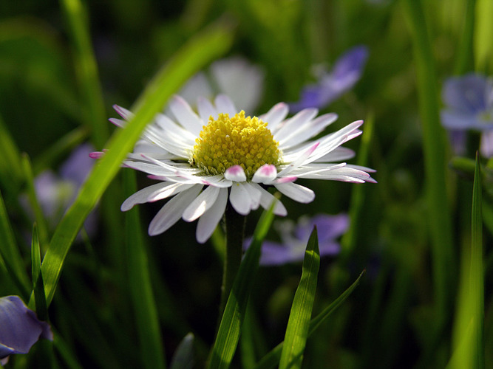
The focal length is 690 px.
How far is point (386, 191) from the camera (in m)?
0.082
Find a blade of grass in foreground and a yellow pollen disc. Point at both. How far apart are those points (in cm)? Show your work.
Blade of grass in foreground: pixel (128, 139), depth ≈ 4.7 cm
Yellow pollen disc: pixel (234, 145), depth ≈ 6.1 cm
Gap in the image plane ≈ 0.7 cm
Depth gap = 6.1 - 4.7 = 1.4 cm
Total distance = √(gap in the image plane² + depth gap²) = √(0.7² + 1.4²) = 1.6 cm
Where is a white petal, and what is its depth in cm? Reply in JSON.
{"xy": [154, 193], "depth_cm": 5.4}
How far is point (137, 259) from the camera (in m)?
0.059
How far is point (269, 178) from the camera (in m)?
0.054
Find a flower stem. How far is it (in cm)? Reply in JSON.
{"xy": [231, 252], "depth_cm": 5.7}
